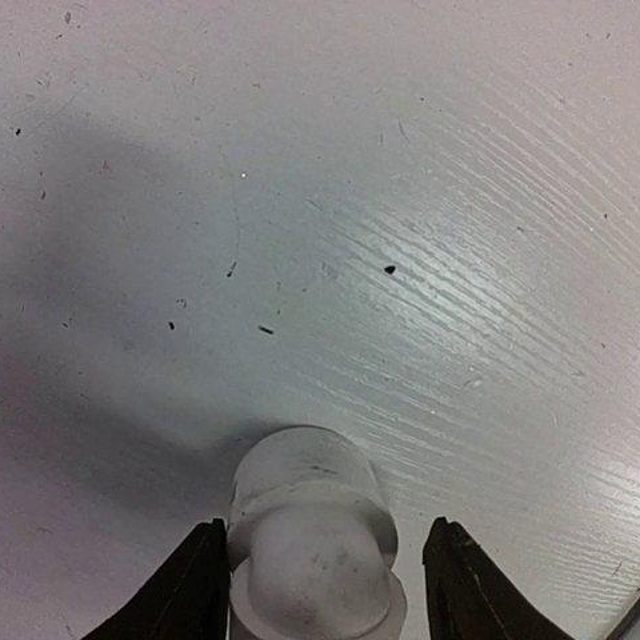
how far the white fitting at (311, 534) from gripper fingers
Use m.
0.016
